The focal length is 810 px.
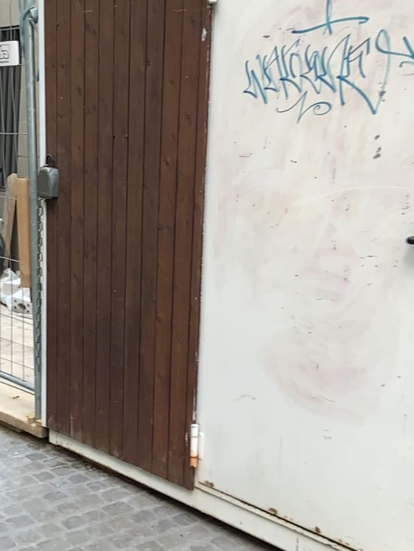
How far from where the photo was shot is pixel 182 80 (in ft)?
9.55

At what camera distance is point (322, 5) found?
8.23ft

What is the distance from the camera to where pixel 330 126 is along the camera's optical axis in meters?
2.53

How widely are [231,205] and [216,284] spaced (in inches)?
11.6

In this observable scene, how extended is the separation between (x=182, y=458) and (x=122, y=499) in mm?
378

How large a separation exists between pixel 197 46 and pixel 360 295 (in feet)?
3.45

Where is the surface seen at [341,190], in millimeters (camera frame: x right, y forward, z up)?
(410, 2522, 261)

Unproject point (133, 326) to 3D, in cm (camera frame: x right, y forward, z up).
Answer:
(-29, 321, -20)

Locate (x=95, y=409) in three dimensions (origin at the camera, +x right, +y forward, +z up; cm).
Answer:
(-48, 345, -58)

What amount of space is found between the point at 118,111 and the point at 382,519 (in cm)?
177

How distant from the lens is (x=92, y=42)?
10.5ft

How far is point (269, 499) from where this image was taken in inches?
112

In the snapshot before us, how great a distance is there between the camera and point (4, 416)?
13.1 ft

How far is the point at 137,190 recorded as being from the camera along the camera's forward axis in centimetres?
311

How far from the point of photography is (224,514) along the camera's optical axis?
297cm

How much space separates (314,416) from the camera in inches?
105
